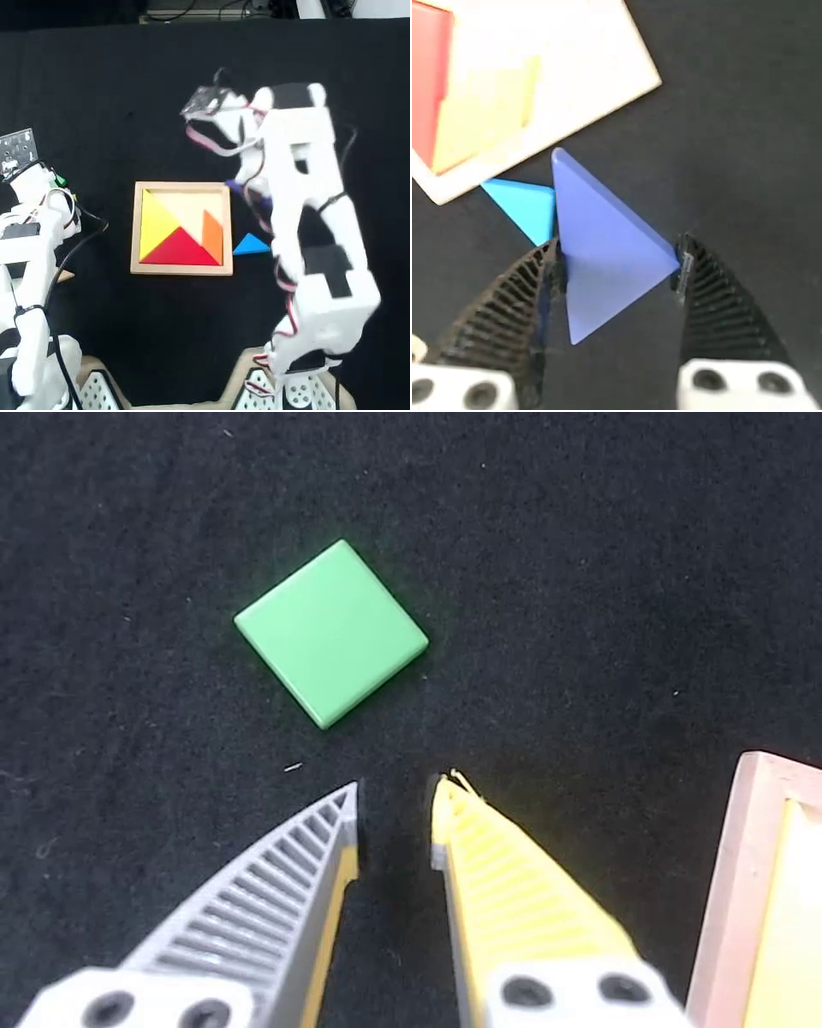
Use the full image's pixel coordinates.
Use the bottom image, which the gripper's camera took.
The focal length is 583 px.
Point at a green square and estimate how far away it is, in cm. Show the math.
Position in the image: (332, 630)
Endpoints: (287, 577), (377, 688)
Size in the image = √((377 - 287)² + (688 - 577)²) = 143 px
Real size ≈ 3.4 cm
Depth = focal length × real size / size in the image = 583 × 3.4 / 143 = 13.9 cm
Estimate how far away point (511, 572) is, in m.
0.154
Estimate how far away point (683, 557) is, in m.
0.159
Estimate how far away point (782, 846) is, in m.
0.149
